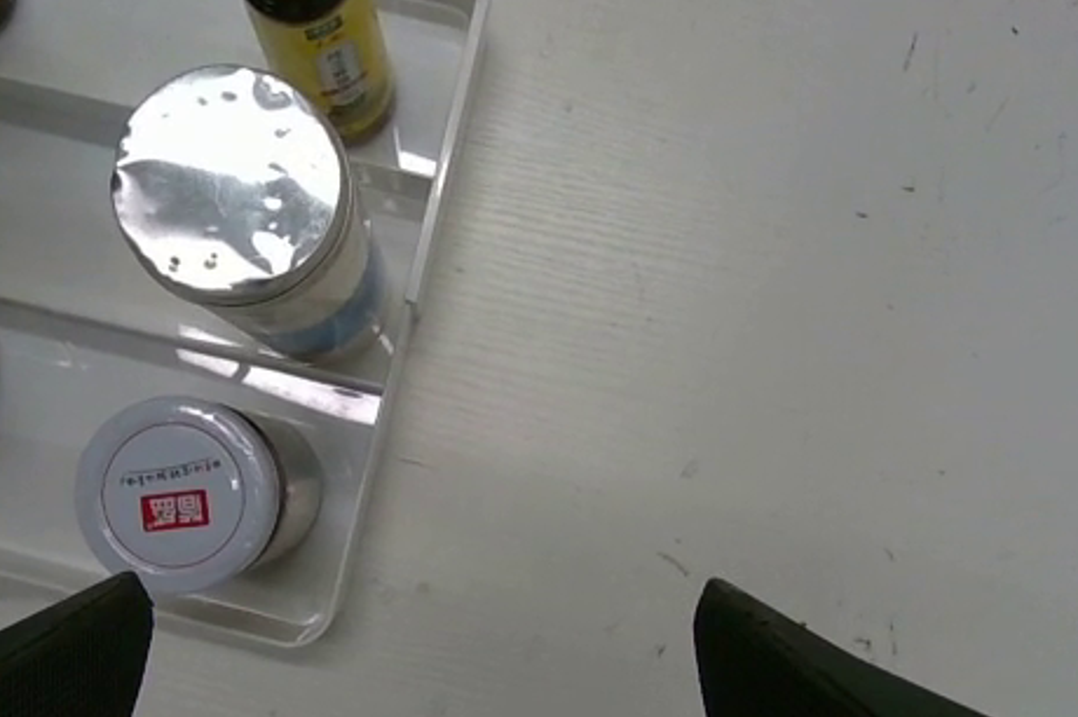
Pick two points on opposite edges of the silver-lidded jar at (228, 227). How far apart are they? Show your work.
Physical size ≈ 5.5 cm
Opposite edges: (139, 258), (351, 185)
Apparent size = √((351 - 139)² + (258 - 185)²) = 224 px
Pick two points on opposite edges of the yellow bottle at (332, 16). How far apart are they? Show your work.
Physical size ≈ 3.7 cm
Opposite edges: (261, 39), (373, 3)
Apparent size = √((373 - 261)² + (39 - 3)²) = 118 px
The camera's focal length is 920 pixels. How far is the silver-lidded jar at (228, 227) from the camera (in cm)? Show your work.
Distance from the camera = focal length · physical size / apparent size = 920 · 5.5 / 224 = 22.6 cm
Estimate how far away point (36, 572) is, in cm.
37.8
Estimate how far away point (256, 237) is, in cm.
22.3
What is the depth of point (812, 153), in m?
0.373
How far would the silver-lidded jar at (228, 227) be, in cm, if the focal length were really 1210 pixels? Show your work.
Distance from the camera = focal length · physical size / apparent size = 1210 · 5.5 / 224 = 29.7 cm
